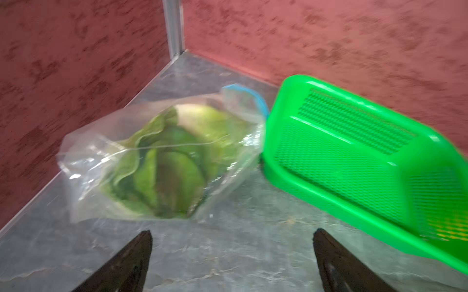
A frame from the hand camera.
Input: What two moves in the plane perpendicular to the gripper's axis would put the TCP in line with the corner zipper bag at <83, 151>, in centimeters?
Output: Left: 10.7 cm; up: 3.0 cm
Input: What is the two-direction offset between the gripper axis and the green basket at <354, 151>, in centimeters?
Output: Right: 30.0 cm; down: 10.8 cm
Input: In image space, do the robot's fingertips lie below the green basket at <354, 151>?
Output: Yes
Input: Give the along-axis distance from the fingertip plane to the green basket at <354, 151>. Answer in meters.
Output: 0.289 m
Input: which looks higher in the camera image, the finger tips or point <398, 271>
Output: The finger tips
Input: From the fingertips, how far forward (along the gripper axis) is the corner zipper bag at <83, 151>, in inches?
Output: 1.6 in
